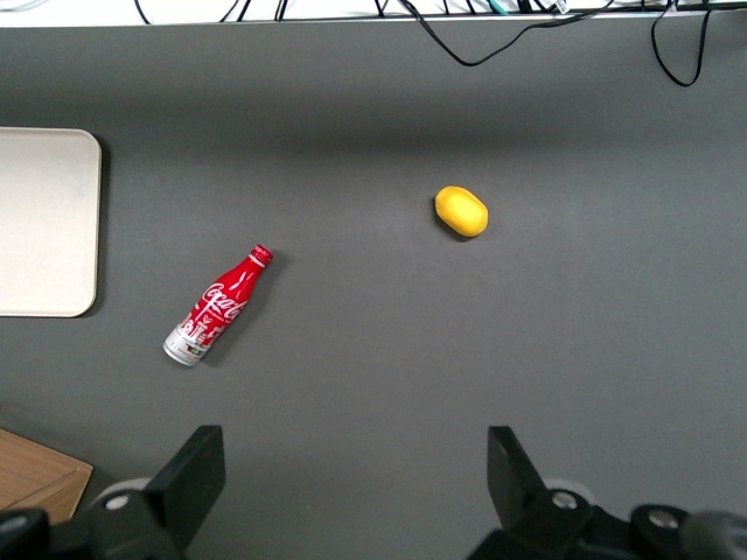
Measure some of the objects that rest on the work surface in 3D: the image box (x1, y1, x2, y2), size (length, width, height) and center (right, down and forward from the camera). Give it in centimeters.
1. red coca-cola bottle: [163, 245, 273, 366], [19.1, 5.2, 4.3], [-20.6, 3.6, 62.4] cm
2. yellow lemon: [435, 186, 489, 237], [7.8, 5.2, 5.5], [12.1, -9.4, 62.8] cm

